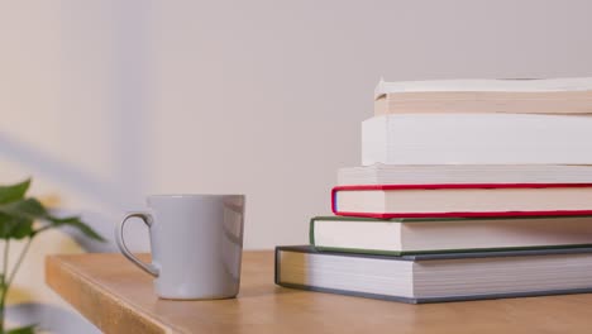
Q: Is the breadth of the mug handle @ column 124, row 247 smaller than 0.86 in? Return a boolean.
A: false
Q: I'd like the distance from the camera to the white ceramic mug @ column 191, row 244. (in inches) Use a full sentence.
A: Seen from the camera, the white ceramic mug @ column 191, row 244 lies at a depth of 46.6 in.
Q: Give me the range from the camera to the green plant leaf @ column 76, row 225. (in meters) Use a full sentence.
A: The distance between the lens and the green plant leaf @ column 76, row 225 is 1.076 m.
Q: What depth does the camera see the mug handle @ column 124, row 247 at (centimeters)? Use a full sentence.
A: From the lens, the mug handle @ column 124, row 247 is about 120.7 cm away.
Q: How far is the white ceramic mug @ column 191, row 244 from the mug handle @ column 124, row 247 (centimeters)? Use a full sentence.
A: The distance separating the white ceramic mug @ column 191, row 244 and the mug handle @ column 124, row 247 is roughly 7.1 cm.
